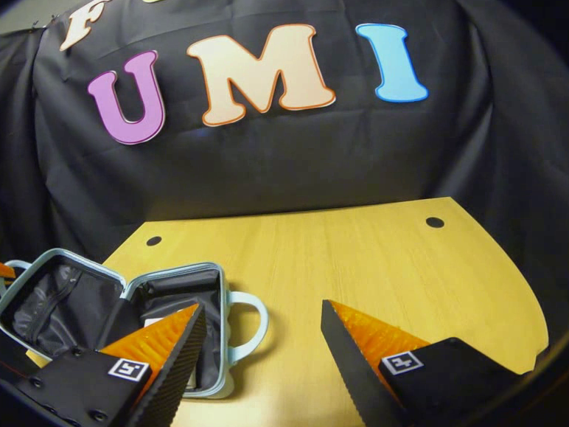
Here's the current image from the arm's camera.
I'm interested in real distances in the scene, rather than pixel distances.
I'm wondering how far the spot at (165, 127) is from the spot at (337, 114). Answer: 0.502 m
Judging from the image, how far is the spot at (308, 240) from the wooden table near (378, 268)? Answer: 0.213 m
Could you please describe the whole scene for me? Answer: A light wooden tabletop stands in front of a black cloth backdrop decorated with large, colourful letters. An open case with pale blue-green edging and a dark lining sits on the left side of the table. Two black gripper fingers with orange inner parts reach in from the bottom of the view.
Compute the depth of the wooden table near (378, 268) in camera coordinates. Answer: 0.498 m
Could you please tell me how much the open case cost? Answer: Sorry, the photo can't show that.
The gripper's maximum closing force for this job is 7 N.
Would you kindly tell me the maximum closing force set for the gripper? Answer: The maximum closing force is set to 7 N.
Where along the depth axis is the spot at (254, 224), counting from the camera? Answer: 0.738 m
